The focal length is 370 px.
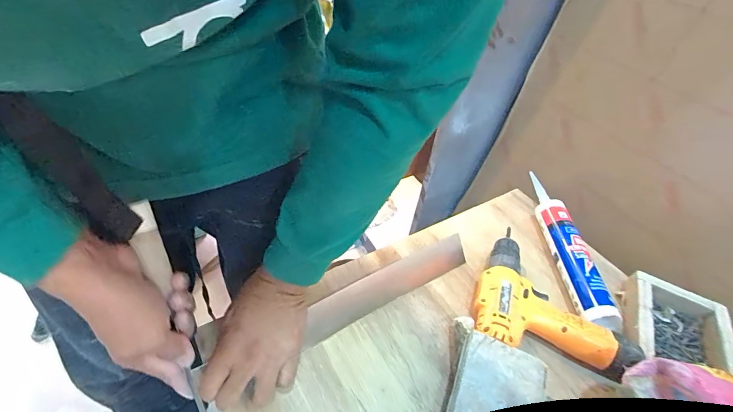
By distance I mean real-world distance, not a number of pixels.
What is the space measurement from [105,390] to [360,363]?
41.0cm

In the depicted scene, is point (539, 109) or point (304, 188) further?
point (539, 109)

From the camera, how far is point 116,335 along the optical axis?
305 millimetres

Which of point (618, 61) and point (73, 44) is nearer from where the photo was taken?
point (73, 44)

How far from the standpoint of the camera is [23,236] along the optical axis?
10.67 inches

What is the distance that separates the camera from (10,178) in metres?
0.264

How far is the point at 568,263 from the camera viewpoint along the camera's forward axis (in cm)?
54.1

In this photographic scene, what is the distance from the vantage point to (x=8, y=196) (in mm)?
262

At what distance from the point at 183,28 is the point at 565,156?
692mm

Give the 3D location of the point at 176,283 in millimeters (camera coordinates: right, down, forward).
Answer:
(-189, 77, 363)

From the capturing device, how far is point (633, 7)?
57.6 cm

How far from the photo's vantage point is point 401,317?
0.494 m

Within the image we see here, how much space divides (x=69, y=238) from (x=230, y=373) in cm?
19.0

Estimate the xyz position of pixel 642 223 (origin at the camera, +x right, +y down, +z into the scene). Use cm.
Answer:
(48.4, 3.0, 64.1)

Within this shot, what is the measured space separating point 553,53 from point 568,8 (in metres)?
0.074

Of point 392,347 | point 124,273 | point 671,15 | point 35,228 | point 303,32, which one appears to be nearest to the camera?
point 35,228

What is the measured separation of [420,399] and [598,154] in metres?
0.566

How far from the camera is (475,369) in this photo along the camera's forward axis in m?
0.401

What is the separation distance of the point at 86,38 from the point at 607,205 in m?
0.788

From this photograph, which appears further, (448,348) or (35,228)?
(448,348)

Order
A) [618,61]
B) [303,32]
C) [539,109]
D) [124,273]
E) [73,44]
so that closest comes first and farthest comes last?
[73,44] < [124,273] < [303,32] < [618,61] < [539,109]

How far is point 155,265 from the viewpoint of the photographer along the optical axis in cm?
35.1

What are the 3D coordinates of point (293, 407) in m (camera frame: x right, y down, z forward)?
(-0.080, 0.221, 0.401)
